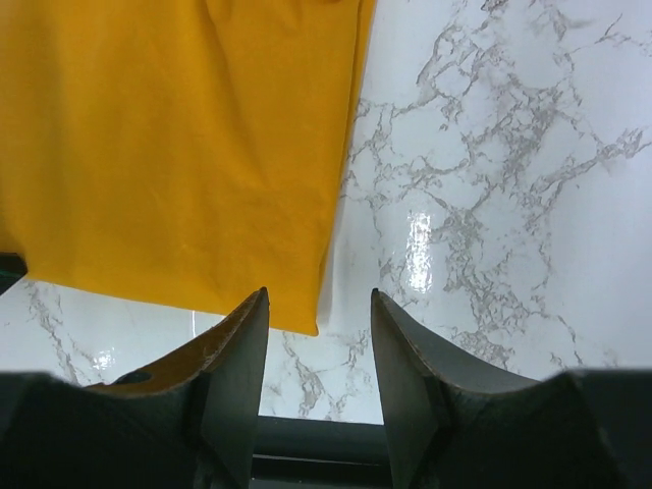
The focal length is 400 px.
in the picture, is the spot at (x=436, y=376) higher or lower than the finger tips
lower
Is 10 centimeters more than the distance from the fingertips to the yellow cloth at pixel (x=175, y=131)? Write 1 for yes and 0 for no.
0
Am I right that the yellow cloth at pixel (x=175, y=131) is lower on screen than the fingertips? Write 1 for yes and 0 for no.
0
